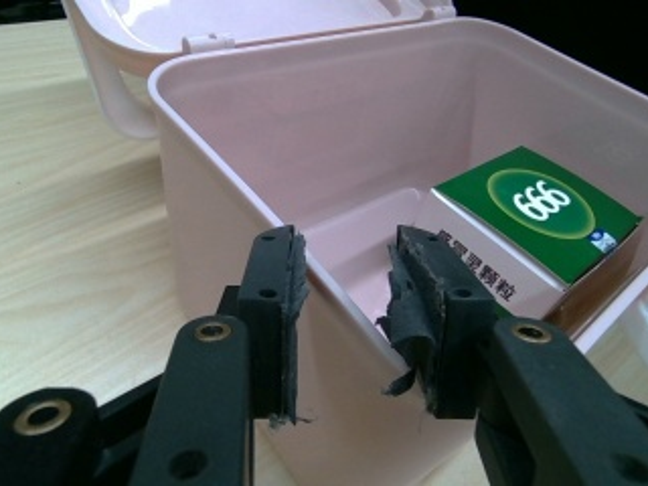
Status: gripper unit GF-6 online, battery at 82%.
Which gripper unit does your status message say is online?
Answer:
Gripper unit GF-6
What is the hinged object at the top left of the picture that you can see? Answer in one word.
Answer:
Lid
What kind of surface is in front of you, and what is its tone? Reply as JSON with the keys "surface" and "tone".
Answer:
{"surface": "wood-grain tabletop", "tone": "light"}
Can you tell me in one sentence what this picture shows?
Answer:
My gripper is positioned over the rim of an open pale pink plastic container that holds a green and white box marked 666 or 999.
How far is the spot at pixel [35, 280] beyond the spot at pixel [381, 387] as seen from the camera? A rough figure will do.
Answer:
~0.14 m
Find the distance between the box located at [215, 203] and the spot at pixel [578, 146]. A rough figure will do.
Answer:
~0.21 m
